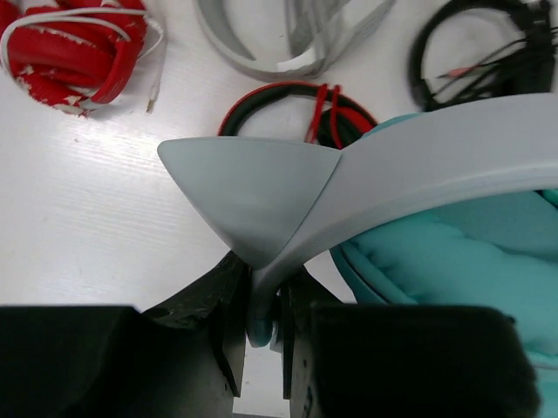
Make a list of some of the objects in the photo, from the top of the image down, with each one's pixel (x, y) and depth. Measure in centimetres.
white headphones: [354, 21], 31.1 cm
red headphones: [75, 57], 28.6 cm
black headphones: [530, 69], 37.9 cm
black headphones: [340, 125], 33.7 cm

